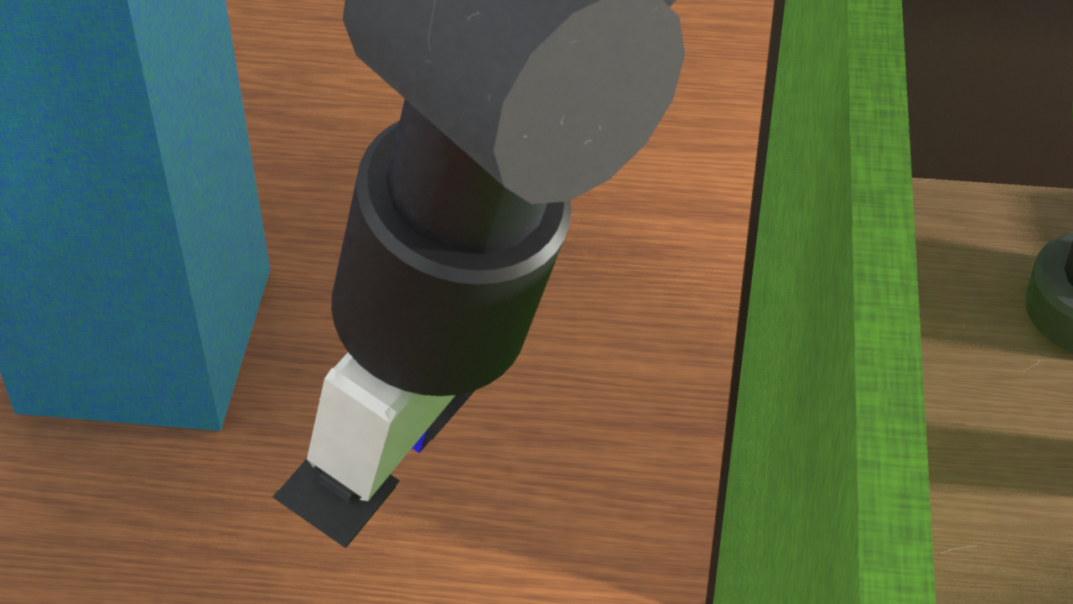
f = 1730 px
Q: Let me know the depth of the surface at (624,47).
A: about 460 mm
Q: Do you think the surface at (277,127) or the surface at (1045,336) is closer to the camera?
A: the surface at (1045,336)
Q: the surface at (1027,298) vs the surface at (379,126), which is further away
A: the surface at (379,126)
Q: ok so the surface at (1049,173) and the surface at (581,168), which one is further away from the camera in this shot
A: the surface at (1049,173)
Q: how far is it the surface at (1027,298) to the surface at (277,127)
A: about 1471 mm
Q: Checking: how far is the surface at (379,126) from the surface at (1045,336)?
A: about 1435 mm
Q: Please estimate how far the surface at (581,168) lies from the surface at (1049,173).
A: about 947 mm
